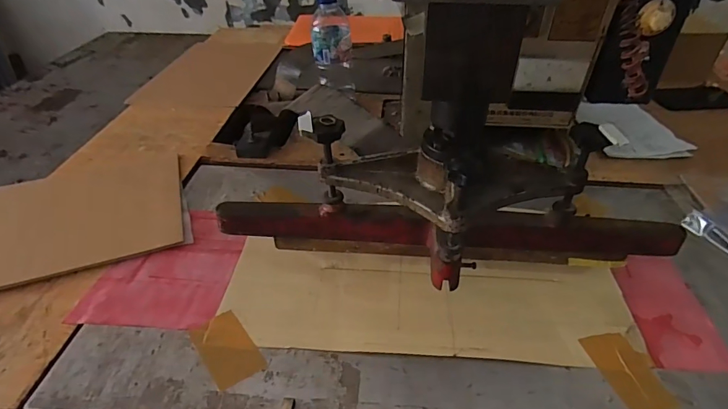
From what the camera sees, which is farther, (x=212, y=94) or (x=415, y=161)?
(x=212, y=94)

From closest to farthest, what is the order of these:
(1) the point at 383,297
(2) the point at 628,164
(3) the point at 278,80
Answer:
(1) the point at 383,297 → (2) the point at 628,164 → (3) the point at 278,80

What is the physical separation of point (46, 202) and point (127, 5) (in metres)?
1.592

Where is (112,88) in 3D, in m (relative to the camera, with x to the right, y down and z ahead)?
(-0.569, -0.264, 0.978)

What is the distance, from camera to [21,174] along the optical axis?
70.0cm

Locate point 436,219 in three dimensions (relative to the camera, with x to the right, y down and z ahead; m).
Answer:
(0.064, 0.013, 0.364)

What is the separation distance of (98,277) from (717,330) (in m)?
0.697

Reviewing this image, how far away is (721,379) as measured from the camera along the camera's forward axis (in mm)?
388

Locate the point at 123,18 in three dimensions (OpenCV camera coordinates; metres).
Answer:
(-1.042, -0.805, 1.871)

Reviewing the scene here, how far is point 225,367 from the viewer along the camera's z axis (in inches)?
16.13

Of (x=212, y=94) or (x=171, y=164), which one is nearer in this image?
(x=171, y=164)

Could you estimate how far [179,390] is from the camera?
1.300 ft

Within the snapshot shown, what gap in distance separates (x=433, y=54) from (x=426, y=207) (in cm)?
13.0

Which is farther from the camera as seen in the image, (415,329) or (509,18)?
(415,329)

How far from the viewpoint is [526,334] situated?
43.0cm

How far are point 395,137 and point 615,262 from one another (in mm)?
281

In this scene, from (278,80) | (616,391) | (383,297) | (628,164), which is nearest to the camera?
(616,391)

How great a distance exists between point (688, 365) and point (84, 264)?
0.692 metres

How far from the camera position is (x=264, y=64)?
3.346 feet

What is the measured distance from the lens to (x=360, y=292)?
1.570 feet

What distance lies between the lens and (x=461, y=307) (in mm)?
456

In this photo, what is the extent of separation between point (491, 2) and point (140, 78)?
3.176 ft

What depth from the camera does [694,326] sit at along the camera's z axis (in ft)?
1.416
